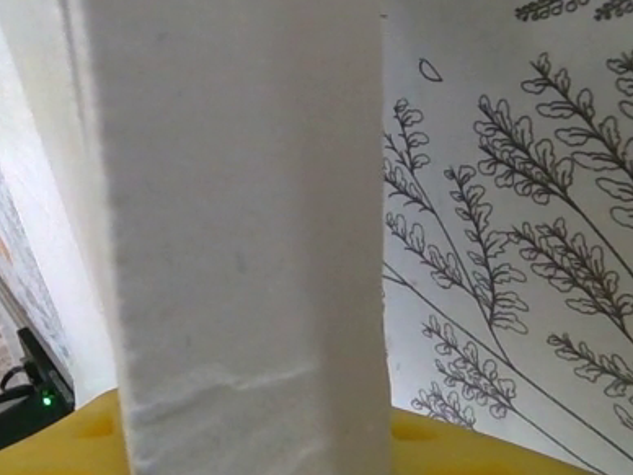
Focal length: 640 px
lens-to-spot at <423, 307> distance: 0.11 m.
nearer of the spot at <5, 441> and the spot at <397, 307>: The spot at <397, 307>.
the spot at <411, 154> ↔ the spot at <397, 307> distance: 0.03 m.
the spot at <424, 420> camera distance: 0.08 m.
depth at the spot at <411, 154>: 0.10 m.
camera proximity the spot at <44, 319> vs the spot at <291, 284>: The spot at <291, 284>.
